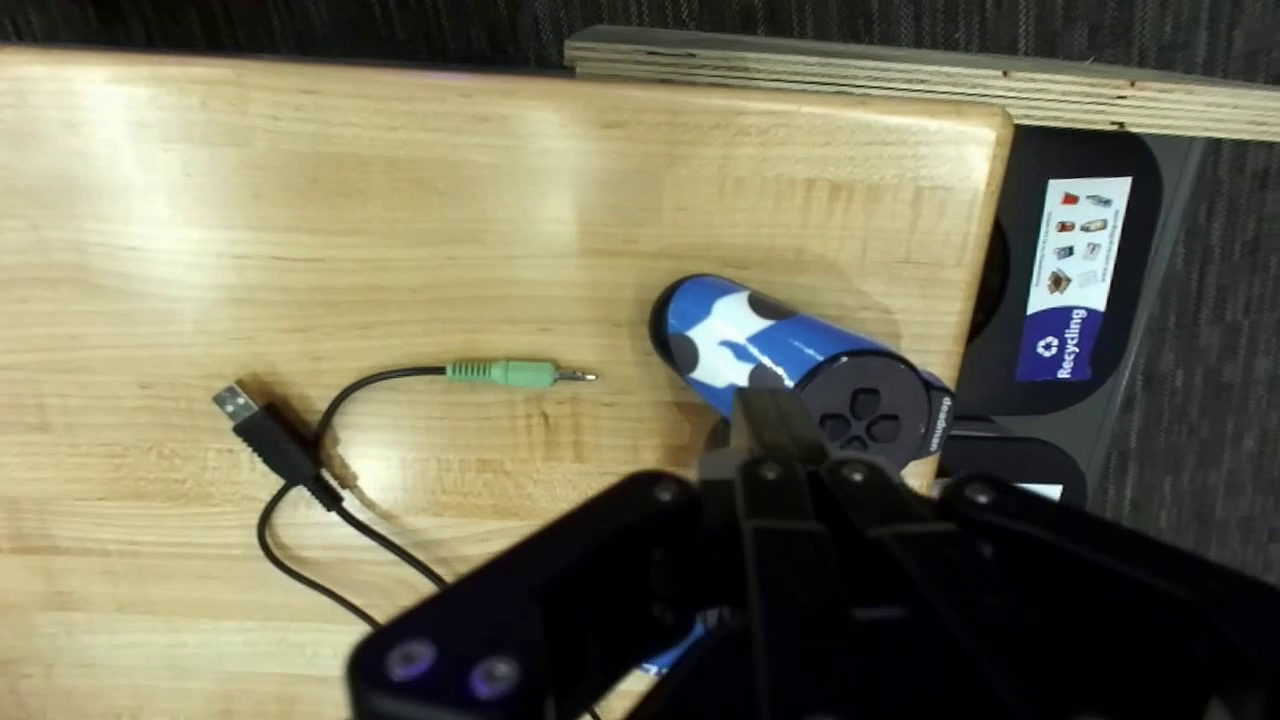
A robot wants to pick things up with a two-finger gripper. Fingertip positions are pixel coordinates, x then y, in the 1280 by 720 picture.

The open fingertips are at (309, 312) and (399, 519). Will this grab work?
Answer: No

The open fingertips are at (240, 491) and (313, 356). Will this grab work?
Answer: Yes

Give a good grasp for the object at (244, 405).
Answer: [[305, 504], [413, 329]]

